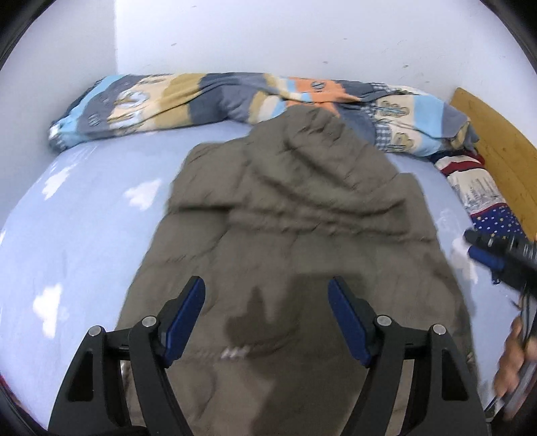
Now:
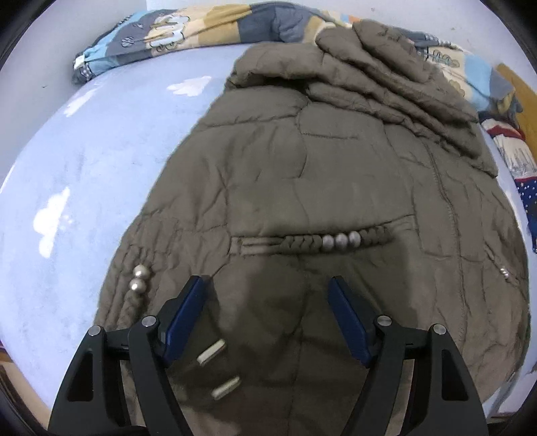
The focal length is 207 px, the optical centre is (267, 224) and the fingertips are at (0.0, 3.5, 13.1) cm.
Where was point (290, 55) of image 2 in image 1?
[213, 181]
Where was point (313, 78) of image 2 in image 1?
[230, 206]
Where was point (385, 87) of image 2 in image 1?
[296, 201]
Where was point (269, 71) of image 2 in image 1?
[193, 202]
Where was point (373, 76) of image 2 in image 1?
[285, 192]
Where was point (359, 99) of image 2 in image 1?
[271, 219]
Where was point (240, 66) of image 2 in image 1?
[174, 193]
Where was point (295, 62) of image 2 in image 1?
[213, 193]
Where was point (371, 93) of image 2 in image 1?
[281, 212]
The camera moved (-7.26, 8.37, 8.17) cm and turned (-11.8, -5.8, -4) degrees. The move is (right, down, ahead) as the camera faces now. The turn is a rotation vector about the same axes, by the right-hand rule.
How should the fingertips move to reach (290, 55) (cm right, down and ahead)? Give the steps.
In image 1: (213, 181)
Lens distortion: too large to triangulate
Depth by eye ≈ 18.9 cm
Right of the camera ≈ 2.9 cm
Down from the camera ≈ -20.8 cm
Offset = (right, down, depth) - fingertips = (2.9, -20.8, 18.9) - (0.0, 3.5, 13.1) = (2.9, -24.3, 5.8) cm
Would the fingertips close on that exact spot? no
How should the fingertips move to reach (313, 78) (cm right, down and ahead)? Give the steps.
In image 1: (230, 206)
Lens distortion: too large to triangulate
Depth by eye ≈ 18.8 cm
Right of the camera ≈ 5.3 cm
Down from the camera ≈ -16.6 cm
Offset = (right, down, depth) - fingertips = (5.3, -16.6, 18.8) - (0.0, 3.5, 13.1) = (5.3, -20.1, 5.7) cm
Would the fingertips close on that exact spot? no
